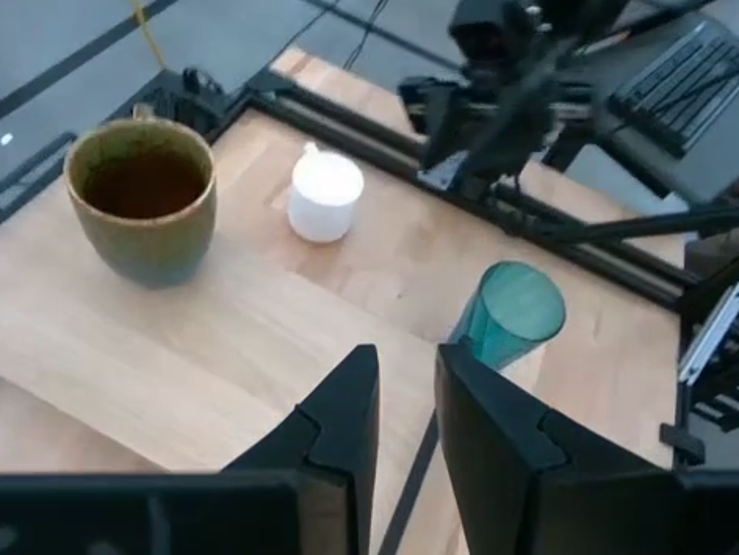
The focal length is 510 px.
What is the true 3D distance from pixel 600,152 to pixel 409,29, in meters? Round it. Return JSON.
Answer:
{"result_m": 2.0}
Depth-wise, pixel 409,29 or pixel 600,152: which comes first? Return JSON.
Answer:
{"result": "pixel 600,152"}
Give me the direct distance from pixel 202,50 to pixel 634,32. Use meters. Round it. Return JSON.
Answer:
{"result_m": 1.8}
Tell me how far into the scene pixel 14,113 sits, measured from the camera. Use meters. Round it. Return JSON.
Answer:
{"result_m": 1.8}
